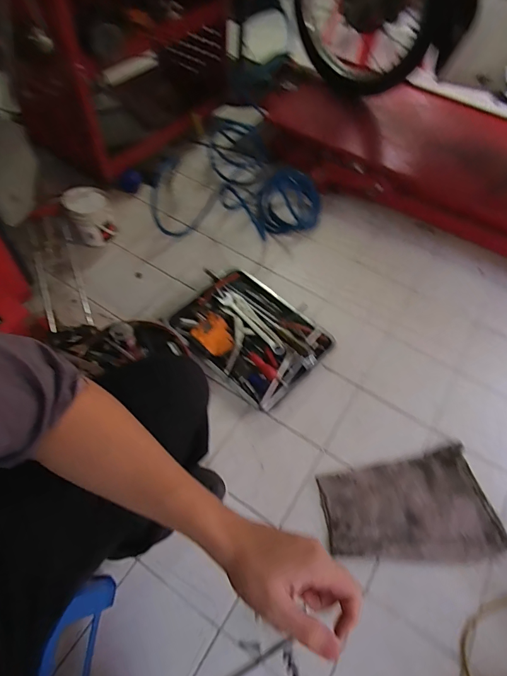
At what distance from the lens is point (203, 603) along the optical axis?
0.72 metres

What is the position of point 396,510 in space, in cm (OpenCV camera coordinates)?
(30.2, 36.4, 82.7)

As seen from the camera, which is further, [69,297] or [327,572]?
[69,297]

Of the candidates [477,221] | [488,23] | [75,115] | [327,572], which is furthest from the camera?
[477,221]

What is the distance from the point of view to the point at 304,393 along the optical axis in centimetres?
93.4

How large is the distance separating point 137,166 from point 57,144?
25.2cm

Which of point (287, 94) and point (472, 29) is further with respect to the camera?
point (287, 94)

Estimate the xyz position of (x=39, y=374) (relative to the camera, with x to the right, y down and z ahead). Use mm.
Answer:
(-183, 31, 334)

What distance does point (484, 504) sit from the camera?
838 mm

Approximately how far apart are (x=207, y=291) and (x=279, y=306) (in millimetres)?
202

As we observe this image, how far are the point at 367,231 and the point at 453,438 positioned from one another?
0.69 meters

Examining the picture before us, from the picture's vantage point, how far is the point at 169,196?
49.47 inches

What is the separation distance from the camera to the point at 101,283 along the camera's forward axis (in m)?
1.12

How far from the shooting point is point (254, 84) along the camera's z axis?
1.42m

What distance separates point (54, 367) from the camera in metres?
0.36

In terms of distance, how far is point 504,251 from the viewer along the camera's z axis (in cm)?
131.7

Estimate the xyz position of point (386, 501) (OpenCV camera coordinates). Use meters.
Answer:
(0.283, 0.348, 0.836)

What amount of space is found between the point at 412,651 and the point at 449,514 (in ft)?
0.85

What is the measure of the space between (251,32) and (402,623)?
2184mm

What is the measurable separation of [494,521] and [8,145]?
1.32 metres

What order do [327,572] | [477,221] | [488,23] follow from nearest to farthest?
1. [327,572]
2. [488,23]
3. [477,221]

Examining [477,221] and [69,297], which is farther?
[477,221]

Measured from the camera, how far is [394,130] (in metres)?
1.31
